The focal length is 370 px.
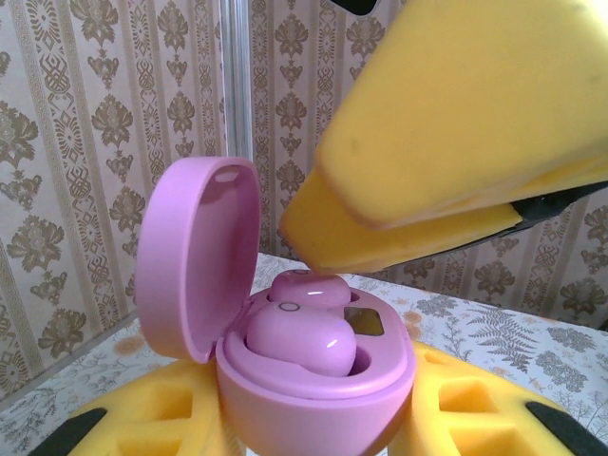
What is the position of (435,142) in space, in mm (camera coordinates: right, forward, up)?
(15, 44, 10)

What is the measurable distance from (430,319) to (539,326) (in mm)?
170

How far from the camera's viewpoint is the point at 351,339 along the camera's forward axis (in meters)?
0.064

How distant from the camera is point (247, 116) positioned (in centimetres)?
76.4

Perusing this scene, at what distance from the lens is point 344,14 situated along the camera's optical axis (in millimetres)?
634

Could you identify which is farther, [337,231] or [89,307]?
[89,307]

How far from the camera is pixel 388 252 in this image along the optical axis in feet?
0.256

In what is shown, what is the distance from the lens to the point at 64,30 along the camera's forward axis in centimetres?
44.7

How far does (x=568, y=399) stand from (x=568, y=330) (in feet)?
0.528

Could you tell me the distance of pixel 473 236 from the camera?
88 mm

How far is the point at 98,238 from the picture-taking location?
1.776ft

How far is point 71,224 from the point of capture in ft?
1.638

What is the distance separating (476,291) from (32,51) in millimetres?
767

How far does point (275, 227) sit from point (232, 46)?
0.384 metres

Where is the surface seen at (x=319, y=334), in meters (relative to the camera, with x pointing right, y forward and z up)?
(0.002, 0.062, -0.018)

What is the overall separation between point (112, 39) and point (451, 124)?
0.598 metres

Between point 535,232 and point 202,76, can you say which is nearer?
point 535,232

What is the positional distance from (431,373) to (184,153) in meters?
0.675

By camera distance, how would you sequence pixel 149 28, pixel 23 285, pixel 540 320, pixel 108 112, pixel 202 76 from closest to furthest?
1. pixel 23 285
2. pixel 108 112
3. pixel 149 28
4. pixel 540 320
5. pixel 202 76

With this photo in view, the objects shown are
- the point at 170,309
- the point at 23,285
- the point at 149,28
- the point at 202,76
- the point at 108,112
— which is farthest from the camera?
the point at 202,76

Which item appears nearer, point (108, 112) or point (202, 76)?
point (108, 112)

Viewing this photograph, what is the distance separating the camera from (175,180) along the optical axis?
5.9cm

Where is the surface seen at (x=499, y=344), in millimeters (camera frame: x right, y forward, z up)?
(283, 542, -171)
